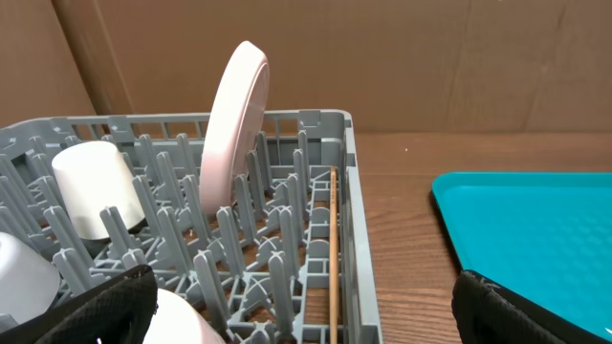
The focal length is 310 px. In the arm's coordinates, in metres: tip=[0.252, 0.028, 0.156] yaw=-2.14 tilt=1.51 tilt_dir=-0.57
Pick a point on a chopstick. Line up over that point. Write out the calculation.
Chopstick: pixel (333, 253)
Spot straight below the gripper: below the image
Gap right in the image ≈ 0.021 m
Gap up in the image ≈ 0.152 m
Image right, in the arm's axes = (cos(yaw), sin(yaw)) = (cos(-2.14), sin(-2.14)) = (-0.539, -0.842)
Image up, in the arm's axes = (-sin(yaw), cos(yaw)) = (0.842, -0.539)
Move = gap right · image right + gap up · image up = 0.021 · (-0.539, -0.842) + 0.152 · (0.842, -0.539) = (0.117, -0.100) m
New position = tip + move = (0.252, 0.028) + (0.117, -0.100) = (0.369, -0.072) m
Length of the move = √(0.117² + (-0.100)²) = 0.154 m
Lined up to begin with (within 0.02 m)? 0.154 ≥ 0.02, so no
